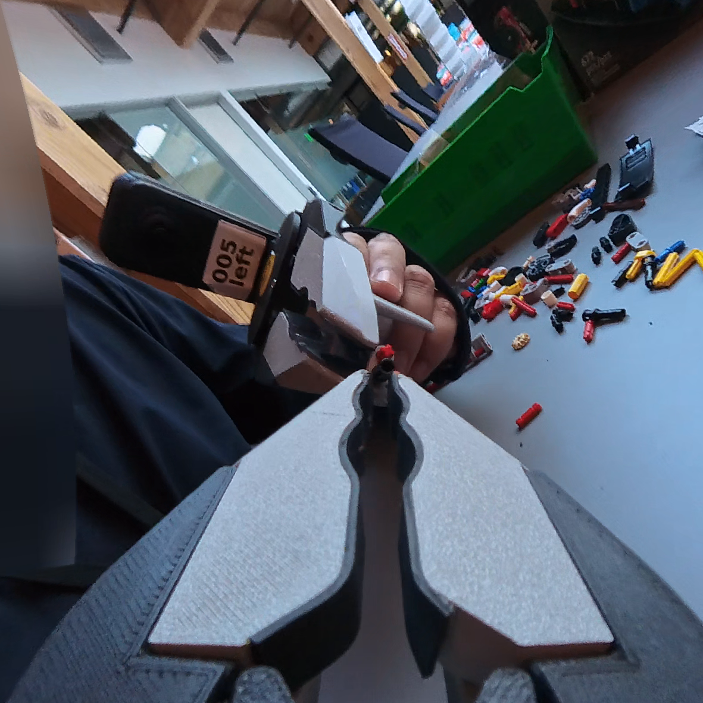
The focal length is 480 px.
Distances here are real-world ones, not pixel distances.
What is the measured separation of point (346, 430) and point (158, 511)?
271 mm

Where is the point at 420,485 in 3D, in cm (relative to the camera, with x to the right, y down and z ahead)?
(1.3, 2.6, 8.8)

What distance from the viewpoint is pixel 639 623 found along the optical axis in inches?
2.33

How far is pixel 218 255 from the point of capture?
281 millimetres

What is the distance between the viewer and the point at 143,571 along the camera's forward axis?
0.235ft

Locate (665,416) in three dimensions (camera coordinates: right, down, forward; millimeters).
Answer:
(127, 27, 183)

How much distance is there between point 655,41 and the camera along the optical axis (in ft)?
1.898

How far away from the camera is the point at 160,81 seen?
4623 mm

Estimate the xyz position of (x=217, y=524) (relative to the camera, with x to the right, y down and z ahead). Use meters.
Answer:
(-0.023, 0.030, 0.080)

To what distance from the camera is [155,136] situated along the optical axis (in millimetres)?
4487

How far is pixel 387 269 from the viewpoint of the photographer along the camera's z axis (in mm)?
254

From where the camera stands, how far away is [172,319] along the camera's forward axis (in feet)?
1.526

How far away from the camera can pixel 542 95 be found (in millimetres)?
445
